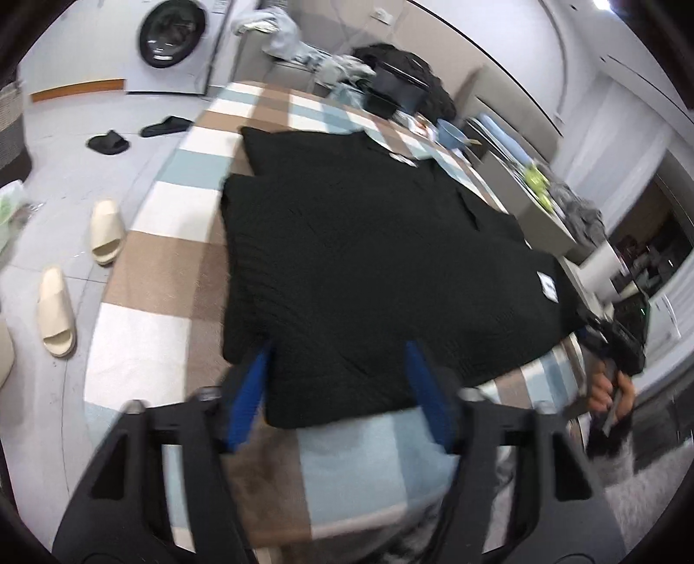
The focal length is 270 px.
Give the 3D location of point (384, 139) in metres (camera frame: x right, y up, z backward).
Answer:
(0.103, 0.293, -0.525)

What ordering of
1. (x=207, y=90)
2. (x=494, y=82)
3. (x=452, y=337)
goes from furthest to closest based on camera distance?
(x=494, y=82) → (x=207, y=90) → (x=452, y=337)

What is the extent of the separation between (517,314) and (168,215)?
38.2 cm

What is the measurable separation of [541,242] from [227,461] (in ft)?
3.886

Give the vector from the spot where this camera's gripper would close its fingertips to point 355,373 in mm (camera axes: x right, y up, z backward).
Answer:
(12, -27, -27)

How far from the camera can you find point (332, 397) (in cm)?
12.3

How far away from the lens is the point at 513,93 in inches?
87.63

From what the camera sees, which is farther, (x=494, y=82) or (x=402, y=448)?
(x=494, y=82)

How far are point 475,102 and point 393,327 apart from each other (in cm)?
333.6

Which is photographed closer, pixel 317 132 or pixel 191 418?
pixel 191 418

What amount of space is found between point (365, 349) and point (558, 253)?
48.42 inches

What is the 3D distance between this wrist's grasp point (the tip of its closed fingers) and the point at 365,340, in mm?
48

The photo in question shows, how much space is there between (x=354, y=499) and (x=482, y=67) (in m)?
3.576

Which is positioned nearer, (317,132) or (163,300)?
(163,300)

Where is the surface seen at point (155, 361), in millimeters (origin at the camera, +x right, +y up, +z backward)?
(-107, -52, -125)

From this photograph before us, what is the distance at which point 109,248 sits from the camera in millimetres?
577

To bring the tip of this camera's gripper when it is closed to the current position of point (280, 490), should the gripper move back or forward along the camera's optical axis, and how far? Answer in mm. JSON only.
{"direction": "back", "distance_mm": 24}

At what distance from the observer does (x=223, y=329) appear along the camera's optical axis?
0.506 feet

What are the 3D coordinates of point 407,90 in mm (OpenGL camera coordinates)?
(350, 913, -1065)

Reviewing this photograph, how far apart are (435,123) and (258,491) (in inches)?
77.36

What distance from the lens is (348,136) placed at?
0.409m

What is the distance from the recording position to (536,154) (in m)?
2.924

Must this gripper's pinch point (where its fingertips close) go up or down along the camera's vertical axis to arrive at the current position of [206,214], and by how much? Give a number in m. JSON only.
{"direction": "up", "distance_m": 0.086}

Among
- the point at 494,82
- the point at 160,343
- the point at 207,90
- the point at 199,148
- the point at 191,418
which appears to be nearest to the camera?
the point at 191,418

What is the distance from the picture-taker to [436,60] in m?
2.006

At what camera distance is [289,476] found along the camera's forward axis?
0.114 metres

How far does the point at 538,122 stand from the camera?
2526 millimetres
